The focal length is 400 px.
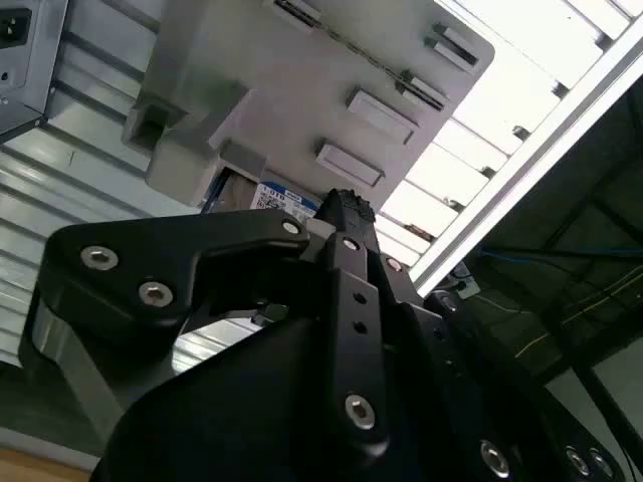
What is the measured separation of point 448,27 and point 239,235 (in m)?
0.23

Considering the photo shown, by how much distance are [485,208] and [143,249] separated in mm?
340

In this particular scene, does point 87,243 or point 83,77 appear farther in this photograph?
point 83,77

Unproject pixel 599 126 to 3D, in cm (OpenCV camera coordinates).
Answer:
(78.6, -31.8, 110.7)

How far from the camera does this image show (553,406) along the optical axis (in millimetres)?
93

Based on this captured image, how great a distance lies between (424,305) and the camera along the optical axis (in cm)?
12.0

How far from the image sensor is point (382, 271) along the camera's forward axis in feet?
0.39

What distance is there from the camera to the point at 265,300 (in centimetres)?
10.5

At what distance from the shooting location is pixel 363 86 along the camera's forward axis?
0.977ft

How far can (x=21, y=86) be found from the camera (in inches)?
11.52

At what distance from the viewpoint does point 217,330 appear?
45.2 cm

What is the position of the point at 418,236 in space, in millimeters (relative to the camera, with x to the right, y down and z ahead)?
(94, -3, 380)

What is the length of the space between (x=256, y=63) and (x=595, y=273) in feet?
4.90

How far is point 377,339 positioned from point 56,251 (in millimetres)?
62

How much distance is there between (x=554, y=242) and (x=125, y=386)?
146.3 cm

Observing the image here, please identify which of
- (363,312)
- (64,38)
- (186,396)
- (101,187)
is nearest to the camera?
(186,396)

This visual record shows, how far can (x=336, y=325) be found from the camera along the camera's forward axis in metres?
0.08

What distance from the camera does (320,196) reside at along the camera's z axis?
1.138ft

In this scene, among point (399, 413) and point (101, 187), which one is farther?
point (101, 187)

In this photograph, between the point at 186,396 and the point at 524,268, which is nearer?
the point at 186,396

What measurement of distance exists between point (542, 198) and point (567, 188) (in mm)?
75

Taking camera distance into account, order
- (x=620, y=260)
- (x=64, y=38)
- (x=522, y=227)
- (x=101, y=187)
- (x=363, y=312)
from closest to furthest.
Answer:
(x=363, y=312) → (x=64, y=38) → (x=101, y=187) → (x=620, y=260) → (x=522, y=227)

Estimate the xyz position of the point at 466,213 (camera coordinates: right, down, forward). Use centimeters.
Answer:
(13.4, -2.4, 36.4)
